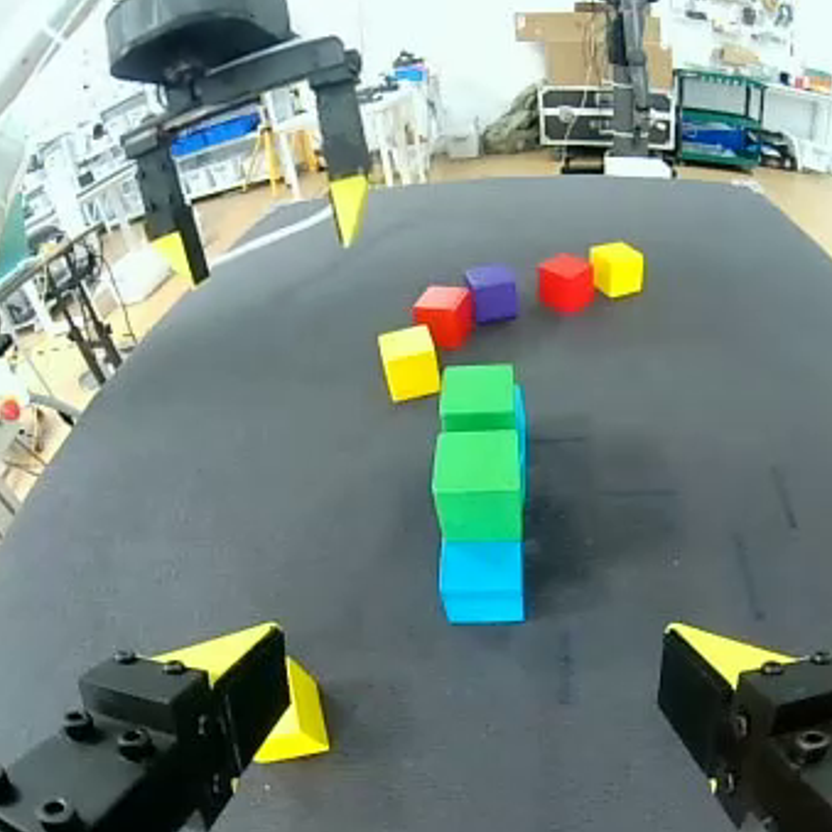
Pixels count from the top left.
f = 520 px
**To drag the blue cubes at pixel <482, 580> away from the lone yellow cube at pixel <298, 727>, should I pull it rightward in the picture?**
yes

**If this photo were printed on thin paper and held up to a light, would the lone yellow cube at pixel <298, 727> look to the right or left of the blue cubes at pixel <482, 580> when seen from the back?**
right

